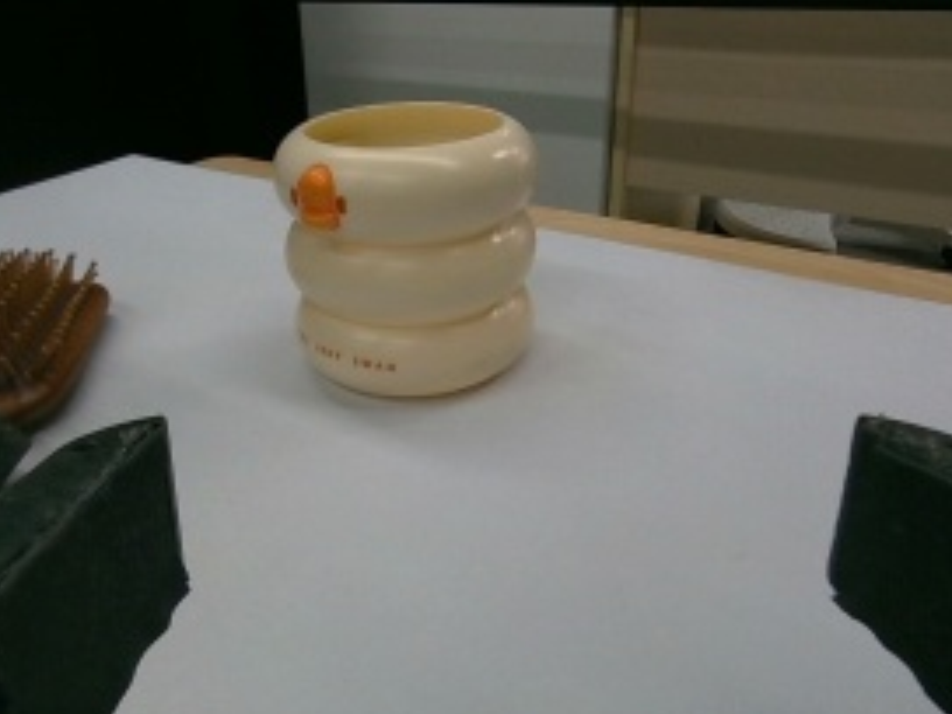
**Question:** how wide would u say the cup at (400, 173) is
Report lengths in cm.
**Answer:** 9.7cm.

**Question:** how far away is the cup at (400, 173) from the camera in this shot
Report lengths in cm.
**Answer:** 26.0cm.

